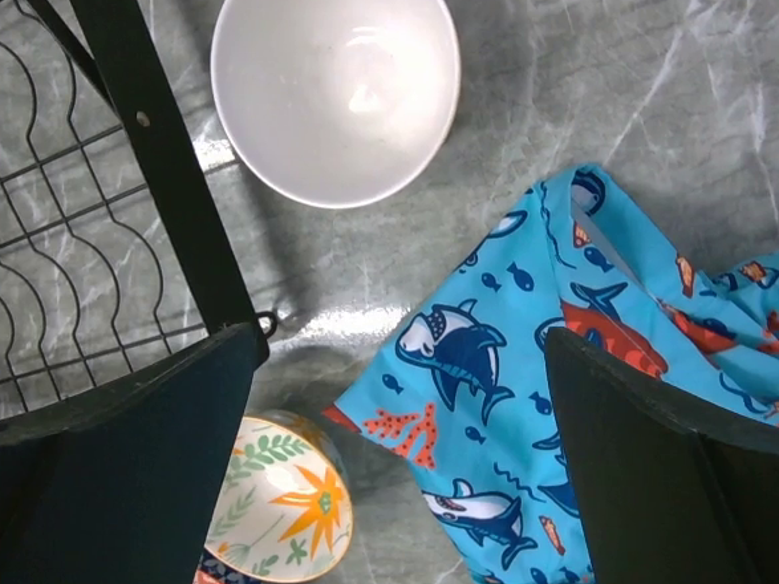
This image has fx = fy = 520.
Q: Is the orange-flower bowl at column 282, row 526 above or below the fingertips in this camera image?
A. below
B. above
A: A
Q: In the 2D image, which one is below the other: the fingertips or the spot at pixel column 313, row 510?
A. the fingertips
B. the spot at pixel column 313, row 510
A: B
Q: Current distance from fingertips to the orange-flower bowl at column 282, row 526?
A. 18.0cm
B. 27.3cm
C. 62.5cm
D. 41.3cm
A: B
